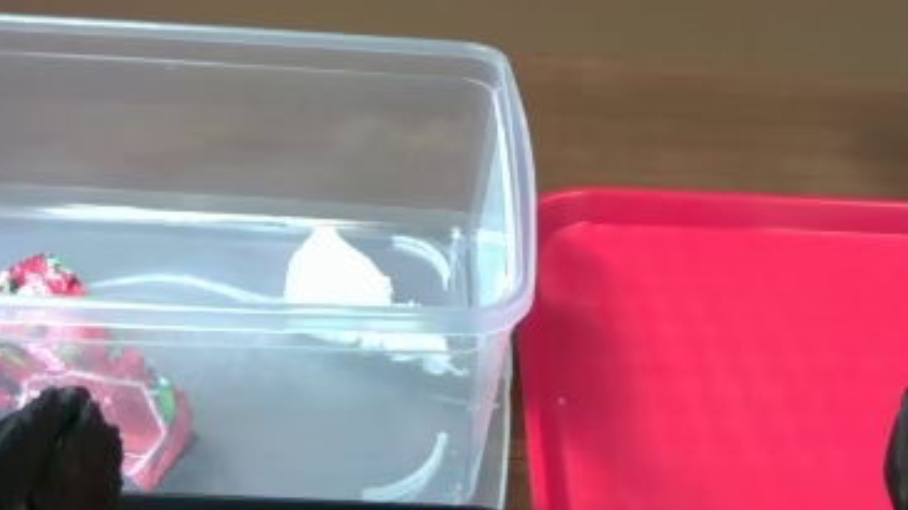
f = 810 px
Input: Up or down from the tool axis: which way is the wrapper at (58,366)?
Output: Down.
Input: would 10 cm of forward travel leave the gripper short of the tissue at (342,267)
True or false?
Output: True.
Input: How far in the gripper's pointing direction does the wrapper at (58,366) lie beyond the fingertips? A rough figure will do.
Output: 0.10 m.
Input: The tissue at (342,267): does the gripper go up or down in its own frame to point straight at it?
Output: Down.
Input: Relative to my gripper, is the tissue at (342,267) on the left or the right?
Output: Left.
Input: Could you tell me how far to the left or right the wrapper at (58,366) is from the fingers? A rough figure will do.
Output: 0.12 m to the left.
